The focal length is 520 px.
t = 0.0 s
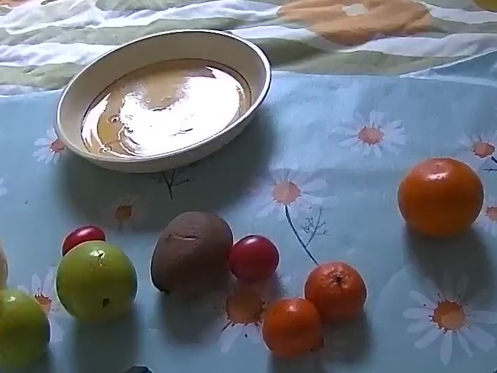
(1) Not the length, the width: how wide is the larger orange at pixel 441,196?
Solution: The larger orange at pixel 441,196 is roughly 2.4 inches across.
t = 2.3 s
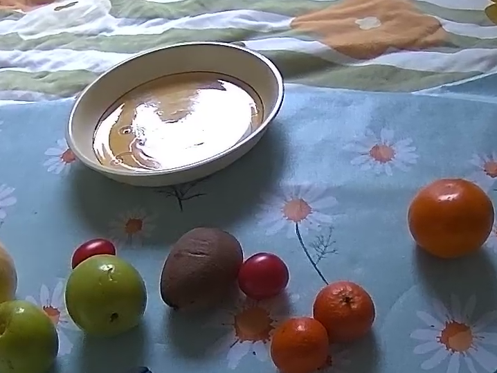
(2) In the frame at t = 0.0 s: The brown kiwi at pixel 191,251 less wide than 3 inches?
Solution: yes
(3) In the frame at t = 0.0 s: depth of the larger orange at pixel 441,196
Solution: Seen from the camera, the larger orange at pixel 441,196 lies at a depth of 13.4 inches.
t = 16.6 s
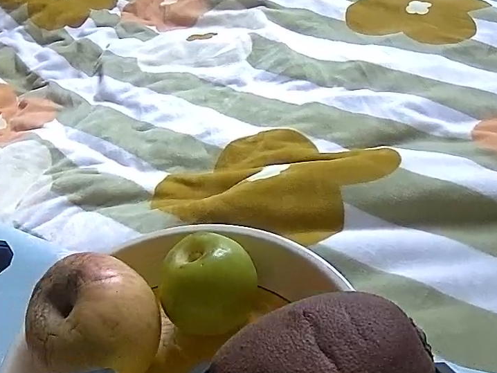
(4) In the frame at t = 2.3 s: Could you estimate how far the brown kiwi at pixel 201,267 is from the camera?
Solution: The camera depth at the brown kiwi at pixel 201,267 is 12.9 inches.
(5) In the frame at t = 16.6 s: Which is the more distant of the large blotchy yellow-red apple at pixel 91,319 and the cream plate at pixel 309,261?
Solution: Depth comparison of the large blotchy yellow-red apple at pixel 91,319 and the cream plate at pixel 309,261: the farther is the cream plate.
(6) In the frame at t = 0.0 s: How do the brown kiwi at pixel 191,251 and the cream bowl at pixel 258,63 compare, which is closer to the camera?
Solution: Of the brown kiwi at pixel 191,251 and the cream bowl at pixel 258,63, nearest the camera position is the brown kiwi.
